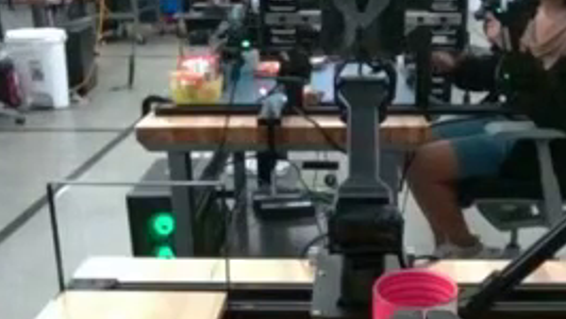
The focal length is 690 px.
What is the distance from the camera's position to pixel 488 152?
217.8 cm

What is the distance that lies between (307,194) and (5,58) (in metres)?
3.427

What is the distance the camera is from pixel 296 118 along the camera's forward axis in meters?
1.893

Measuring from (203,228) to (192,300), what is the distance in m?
1.504

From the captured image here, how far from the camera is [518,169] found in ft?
7.336

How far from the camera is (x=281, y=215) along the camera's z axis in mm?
2695

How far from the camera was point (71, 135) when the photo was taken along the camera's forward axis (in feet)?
16.120

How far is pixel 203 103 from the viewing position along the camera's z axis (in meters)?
2.014

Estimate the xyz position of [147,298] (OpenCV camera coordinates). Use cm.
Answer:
(-15.5, 16.4, 81.8)

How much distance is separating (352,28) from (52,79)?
5035 mm

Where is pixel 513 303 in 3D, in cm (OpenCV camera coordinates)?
(28.5, 17.7, 81.2)

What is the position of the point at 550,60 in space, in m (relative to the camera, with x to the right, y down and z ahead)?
(0.797, -0.296, 2.005)

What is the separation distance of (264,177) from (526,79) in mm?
1225

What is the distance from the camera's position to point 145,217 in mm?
2331

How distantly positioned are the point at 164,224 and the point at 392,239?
1579 mm

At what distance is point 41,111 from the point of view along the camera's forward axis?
17.924ft

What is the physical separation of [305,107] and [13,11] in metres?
4.233

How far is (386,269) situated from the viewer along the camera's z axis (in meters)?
0.819
